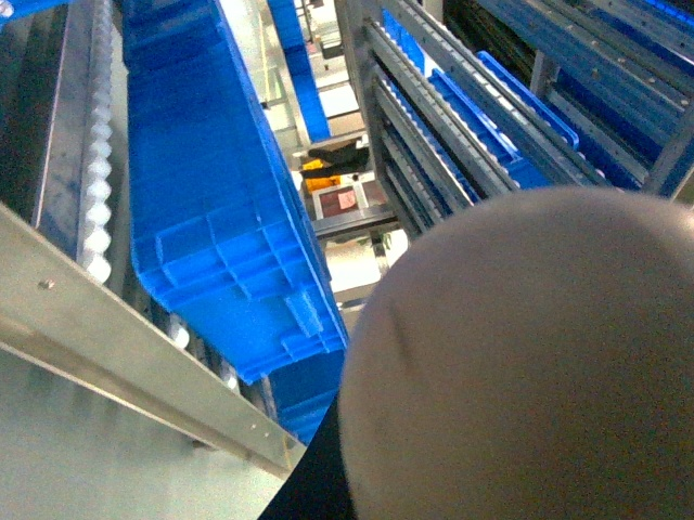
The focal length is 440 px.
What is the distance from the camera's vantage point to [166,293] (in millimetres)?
447

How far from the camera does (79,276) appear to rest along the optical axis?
0.307 meters

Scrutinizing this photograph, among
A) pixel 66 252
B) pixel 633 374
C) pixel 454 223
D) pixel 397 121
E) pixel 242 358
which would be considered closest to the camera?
pixel 633 374

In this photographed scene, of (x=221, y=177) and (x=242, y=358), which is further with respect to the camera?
(x=242, y=358)

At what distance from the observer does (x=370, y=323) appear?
0.308ft

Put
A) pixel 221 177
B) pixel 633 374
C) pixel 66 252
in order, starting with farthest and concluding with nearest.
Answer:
pixel 221 177, pixel 66 252, pixel 633 374

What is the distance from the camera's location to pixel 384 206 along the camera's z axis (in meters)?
1.560

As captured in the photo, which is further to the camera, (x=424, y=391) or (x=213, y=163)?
(x=213, y=163)

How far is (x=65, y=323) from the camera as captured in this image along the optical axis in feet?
1.092

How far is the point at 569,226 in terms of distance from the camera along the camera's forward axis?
79 mm

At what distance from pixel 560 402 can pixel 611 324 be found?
0.015 meters

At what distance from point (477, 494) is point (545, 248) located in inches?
1.75

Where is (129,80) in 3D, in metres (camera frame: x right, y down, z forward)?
(-0.333, -0.282, 0.639)

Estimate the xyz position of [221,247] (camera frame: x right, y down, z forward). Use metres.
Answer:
(-0.133, -0.023, 0.435)

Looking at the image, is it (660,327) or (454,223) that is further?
(454,223)

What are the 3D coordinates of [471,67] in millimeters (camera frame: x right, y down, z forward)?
(193, -339, 719)

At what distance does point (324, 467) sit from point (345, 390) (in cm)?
4.4

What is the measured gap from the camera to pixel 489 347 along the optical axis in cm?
7.5

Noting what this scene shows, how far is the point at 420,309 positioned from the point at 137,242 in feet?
1.346

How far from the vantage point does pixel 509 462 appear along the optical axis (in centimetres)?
7.1

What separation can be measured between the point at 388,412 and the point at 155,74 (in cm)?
70.3

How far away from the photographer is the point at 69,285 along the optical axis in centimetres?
31.1
